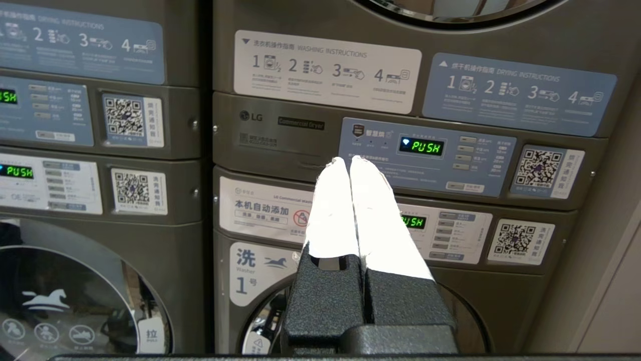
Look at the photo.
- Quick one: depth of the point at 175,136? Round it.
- 58 centimetres.
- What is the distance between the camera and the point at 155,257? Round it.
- 67 centimetres.
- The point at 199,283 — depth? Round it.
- 72 centimetres.
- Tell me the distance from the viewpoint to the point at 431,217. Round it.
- 57 centimetres.
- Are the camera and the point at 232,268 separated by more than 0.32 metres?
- Yes.
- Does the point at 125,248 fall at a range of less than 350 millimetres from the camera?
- No.
